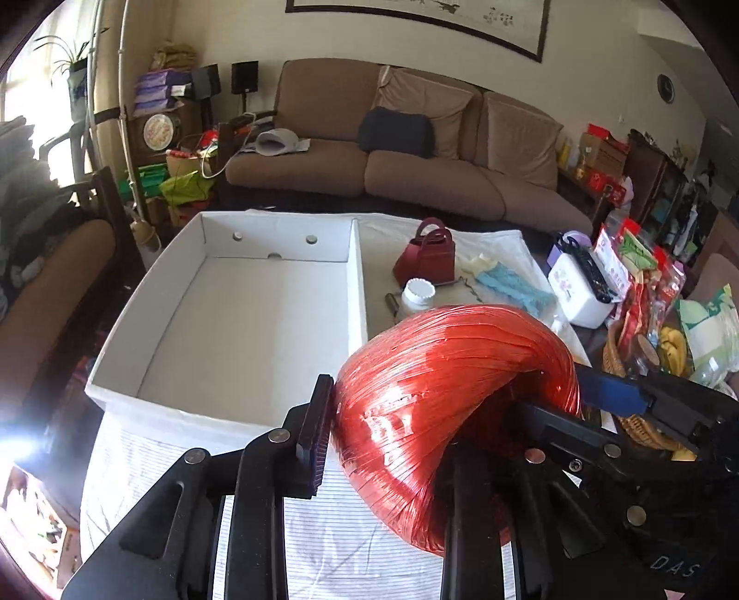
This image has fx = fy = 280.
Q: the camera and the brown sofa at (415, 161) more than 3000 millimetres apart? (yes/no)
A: No
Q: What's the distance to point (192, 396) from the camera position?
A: Point (192, 396) sits about 318 millimetres away.
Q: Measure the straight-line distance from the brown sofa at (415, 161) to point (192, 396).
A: Looks like 1263 millimetres.
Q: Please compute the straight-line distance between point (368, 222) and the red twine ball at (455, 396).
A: ~665 millimetres
